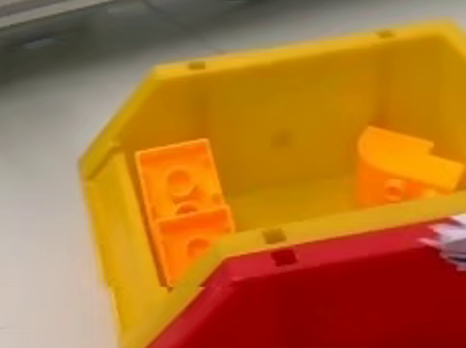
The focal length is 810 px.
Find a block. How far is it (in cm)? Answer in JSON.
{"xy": [399, 167], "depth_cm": 34.7}
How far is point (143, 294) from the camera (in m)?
0.300
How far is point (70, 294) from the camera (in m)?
0.353
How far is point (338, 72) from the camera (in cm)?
35.8
